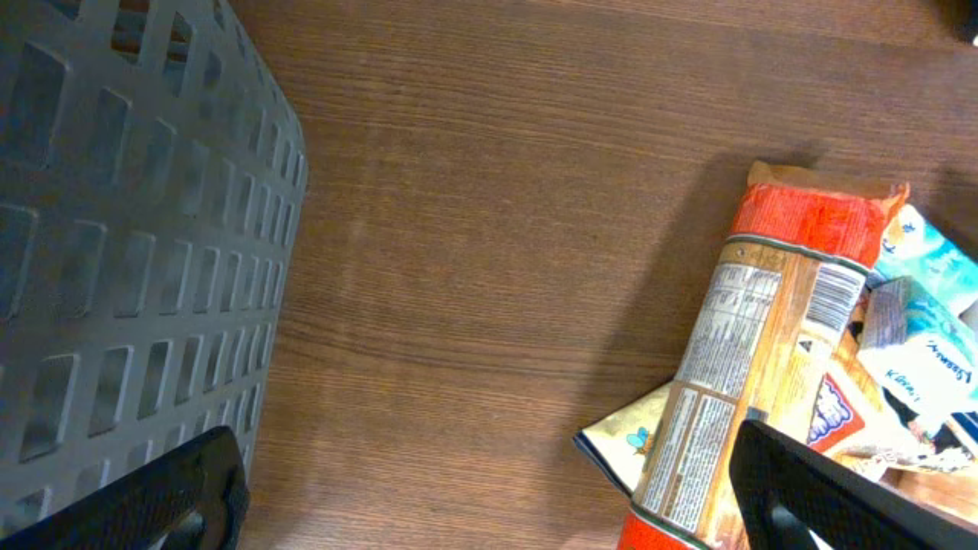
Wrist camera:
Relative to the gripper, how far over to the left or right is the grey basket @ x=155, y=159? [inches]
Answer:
Best guess: 4.3 inches to the left.
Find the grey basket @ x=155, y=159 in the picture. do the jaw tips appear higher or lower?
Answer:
In the picture, the jaw tips appear lower than the grey basket @ x=155, y=159.
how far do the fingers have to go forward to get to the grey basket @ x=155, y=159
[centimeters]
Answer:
The grey basket @ x=155, y=159: 8.9 centimeters.
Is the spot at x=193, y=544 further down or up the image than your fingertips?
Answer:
The spot at x=193, y=544 is further down in the image.
